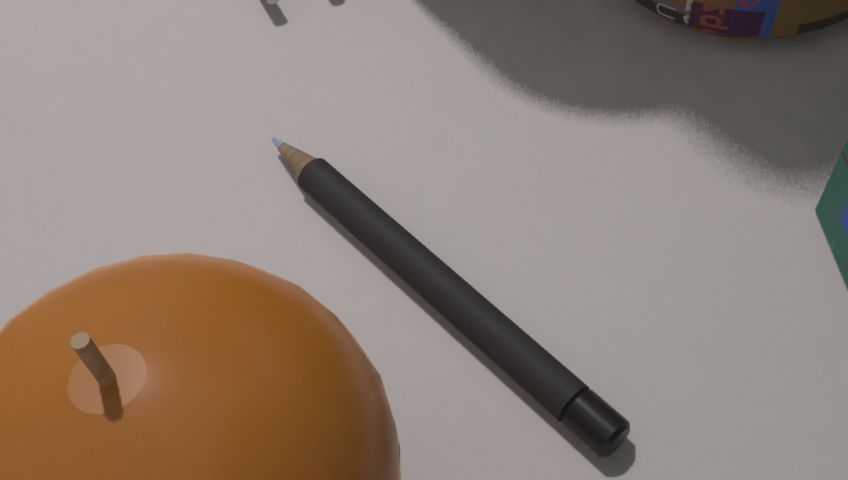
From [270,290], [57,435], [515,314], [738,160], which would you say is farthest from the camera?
[738,160]

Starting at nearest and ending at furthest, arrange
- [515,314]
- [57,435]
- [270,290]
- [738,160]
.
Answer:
1. [57,435]
2. [270,290]
3. [515,314]
4. [738,160]

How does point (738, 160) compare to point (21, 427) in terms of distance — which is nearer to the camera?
point (21, 427)

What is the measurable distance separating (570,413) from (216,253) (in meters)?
0.097

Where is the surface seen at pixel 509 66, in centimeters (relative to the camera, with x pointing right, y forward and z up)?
(2.5, 25.9, 5.0)

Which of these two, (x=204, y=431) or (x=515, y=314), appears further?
(x=515, y=314)

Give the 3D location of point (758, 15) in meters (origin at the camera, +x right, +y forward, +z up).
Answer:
(0.091, 0.245, 0.061)

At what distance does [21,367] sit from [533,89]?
0.164 metres

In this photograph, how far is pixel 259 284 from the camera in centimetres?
14.4

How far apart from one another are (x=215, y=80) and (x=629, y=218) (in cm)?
12.5

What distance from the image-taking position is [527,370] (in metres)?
0.190

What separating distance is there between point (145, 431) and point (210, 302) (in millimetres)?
23

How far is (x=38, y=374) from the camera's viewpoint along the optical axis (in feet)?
0.416

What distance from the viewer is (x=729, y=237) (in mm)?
218

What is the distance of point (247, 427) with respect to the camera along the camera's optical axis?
12.4 cm

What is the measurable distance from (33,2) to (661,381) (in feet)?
0.746

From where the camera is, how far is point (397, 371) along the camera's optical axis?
20.1cm

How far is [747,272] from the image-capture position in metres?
0.212

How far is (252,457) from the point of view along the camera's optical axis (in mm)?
122

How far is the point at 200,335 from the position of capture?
0.426 ft

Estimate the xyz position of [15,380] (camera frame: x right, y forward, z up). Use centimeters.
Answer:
(-5.8, 12.7, -2.0)
